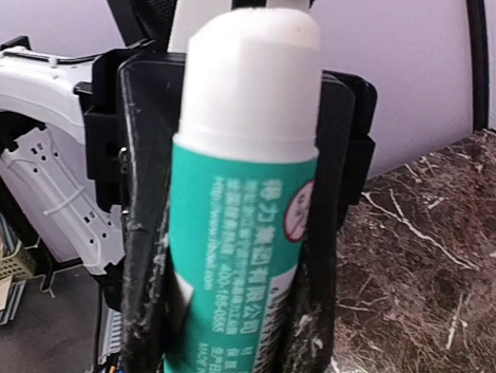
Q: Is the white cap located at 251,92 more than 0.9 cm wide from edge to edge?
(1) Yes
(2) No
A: 1
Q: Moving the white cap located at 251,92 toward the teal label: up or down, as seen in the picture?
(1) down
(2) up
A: 1
